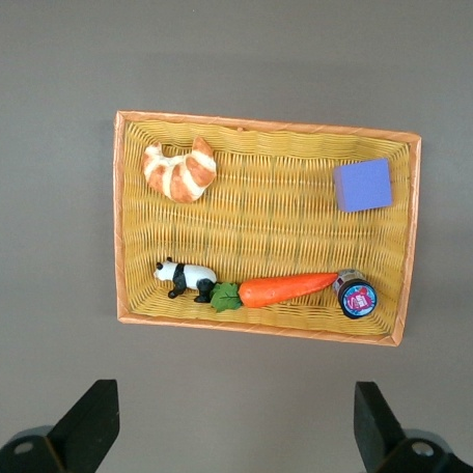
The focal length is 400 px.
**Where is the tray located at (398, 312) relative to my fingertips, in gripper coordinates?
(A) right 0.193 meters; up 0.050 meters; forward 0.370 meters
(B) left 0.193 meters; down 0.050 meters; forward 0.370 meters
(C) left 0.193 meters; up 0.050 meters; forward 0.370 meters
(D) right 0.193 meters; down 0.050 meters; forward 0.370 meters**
(D) right 0.193 meters; down 0.050 meters; forward 0.370 meters

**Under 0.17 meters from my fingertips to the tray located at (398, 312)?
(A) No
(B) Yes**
(A) No

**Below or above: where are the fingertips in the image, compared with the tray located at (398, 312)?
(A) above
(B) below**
(B) below

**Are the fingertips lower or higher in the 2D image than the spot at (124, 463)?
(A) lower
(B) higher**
(B) higher

